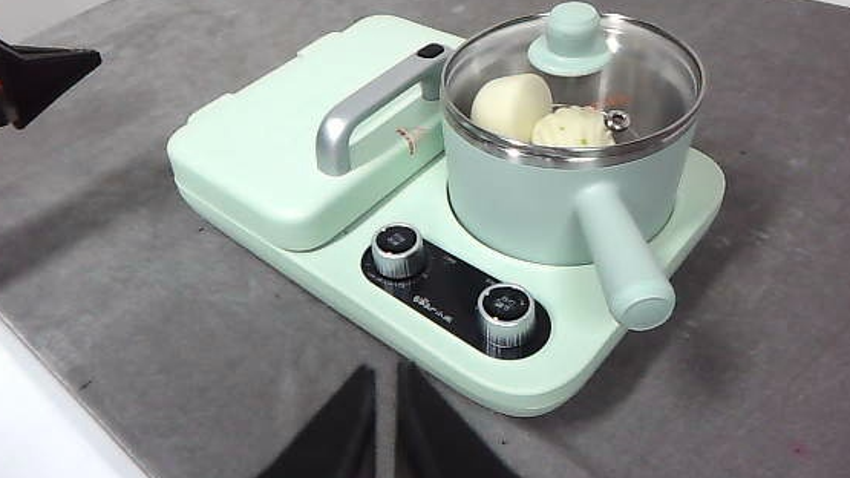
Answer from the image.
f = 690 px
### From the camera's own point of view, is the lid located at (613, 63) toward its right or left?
right

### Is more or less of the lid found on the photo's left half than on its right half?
less

